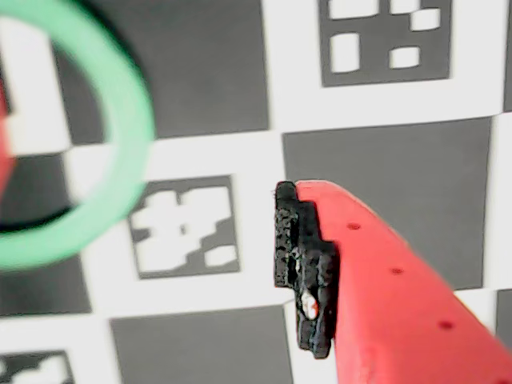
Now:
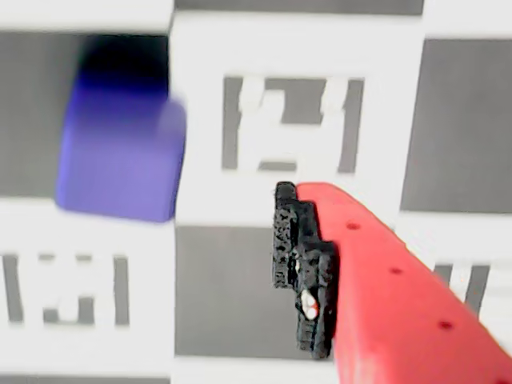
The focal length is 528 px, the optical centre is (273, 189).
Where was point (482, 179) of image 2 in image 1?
out of view
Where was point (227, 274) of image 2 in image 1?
out of view
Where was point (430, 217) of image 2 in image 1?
out of view
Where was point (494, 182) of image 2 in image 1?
out of view
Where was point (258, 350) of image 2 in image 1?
out of view
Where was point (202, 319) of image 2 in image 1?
out of view
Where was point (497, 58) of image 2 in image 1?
out of view
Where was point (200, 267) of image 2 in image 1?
out of view
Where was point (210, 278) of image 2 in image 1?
out of view
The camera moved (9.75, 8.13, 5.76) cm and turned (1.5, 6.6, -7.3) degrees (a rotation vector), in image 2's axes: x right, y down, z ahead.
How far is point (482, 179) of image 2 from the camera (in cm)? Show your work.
Match in image 1: out of view, so can't triangulate
Depth by eye ≈ 16.1 cm
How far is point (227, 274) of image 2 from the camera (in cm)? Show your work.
Match in image 1: out of view, so can't triangulate
Depth by eye ≈ 17.3 cm
